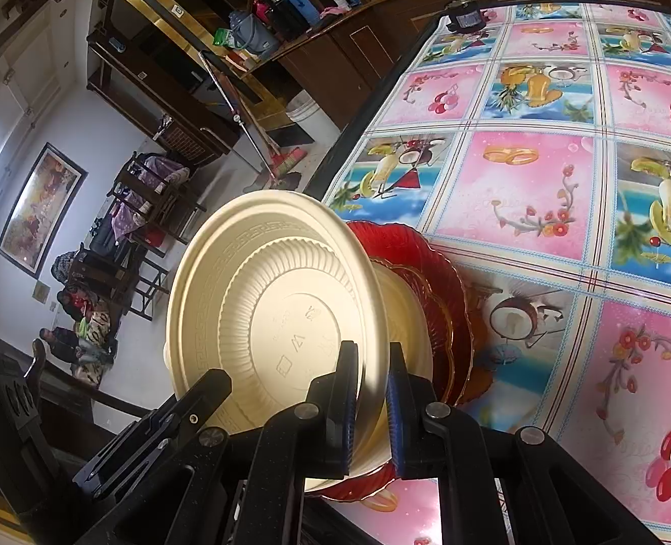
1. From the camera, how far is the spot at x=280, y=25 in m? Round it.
1.2 m.
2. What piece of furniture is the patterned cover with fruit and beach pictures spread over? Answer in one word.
Table
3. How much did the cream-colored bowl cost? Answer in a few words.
Can't tell from the photo
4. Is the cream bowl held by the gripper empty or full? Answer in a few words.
It is empty
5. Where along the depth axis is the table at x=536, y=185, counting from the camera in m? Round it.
0.2 m.
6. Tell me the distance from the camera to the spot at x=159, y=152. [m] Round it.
3.7 m.
